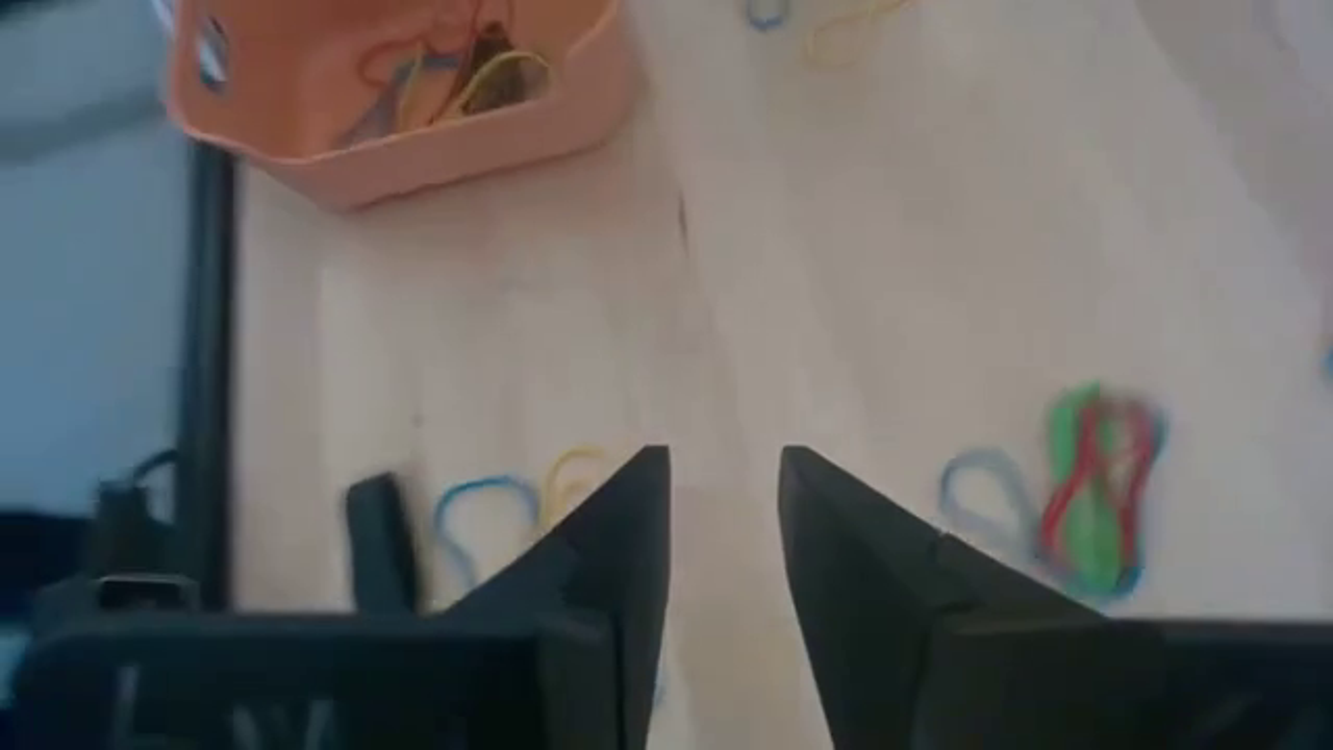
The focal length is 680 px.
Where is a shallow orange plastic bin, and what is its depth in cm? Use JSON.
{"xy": [294, 94], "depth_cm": 37.0}
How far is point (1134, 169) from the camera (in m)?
0.294
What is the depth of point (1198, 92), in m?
0.302
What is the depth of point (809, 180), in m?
0.318
